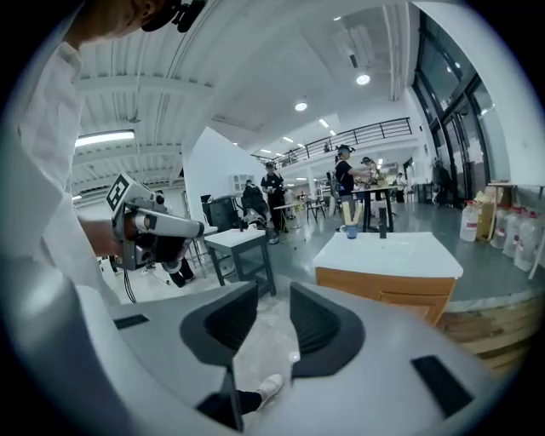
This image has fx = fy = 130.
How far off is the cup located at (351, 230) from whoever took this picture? 0.69m
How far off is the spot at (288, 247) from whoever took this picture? 2.15m
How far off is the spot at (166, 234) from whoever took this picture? 0.16m
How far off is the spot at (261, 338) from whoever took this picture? 0.88m
